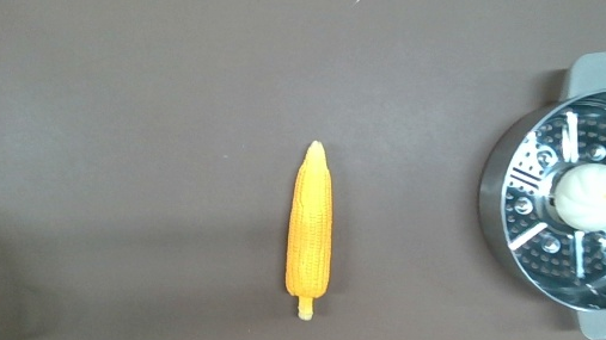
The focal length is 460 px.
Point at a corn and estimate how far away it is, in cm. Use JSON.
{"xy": [308, 253], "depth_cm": 52.6}
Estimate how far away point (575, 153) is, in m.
0.545
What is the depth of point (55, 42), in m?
0.526
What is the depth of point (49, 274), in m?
0.569
